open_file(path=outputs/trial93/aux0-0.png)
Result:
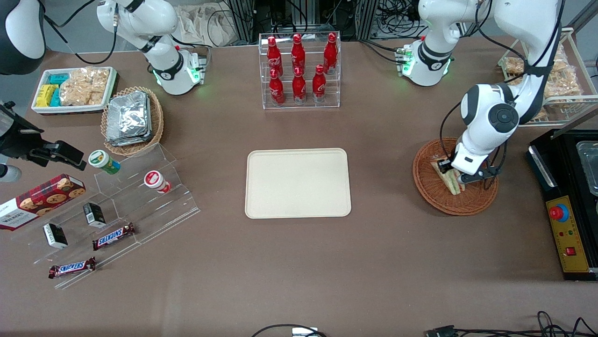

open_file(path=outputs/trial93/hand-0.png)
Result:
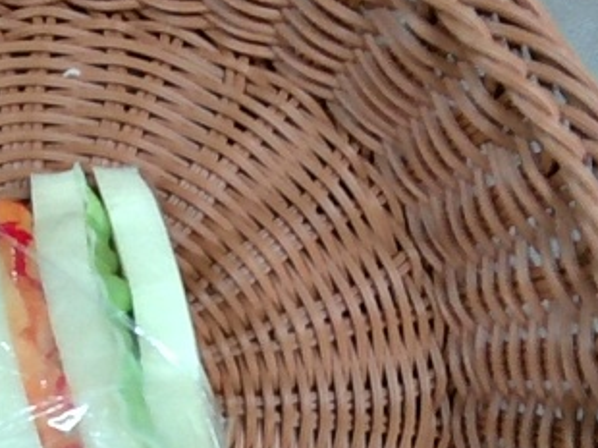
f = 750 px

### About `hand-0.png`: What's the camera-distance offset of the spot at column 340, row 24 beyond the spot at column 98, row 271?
It's 1.5 inches farther away.

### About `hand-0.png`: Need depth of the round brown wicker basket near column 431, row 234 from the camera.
I'd estimate 8.0 inches.

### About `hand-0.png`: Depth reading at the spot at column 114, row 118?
The spot at column 114, row 118 sits about 7.8 inches away.

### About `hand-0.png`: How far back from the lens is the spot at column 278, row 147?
Depth: 8.0 inches.

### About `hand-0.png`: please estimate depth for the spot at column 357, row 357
That's 8.0 inches.

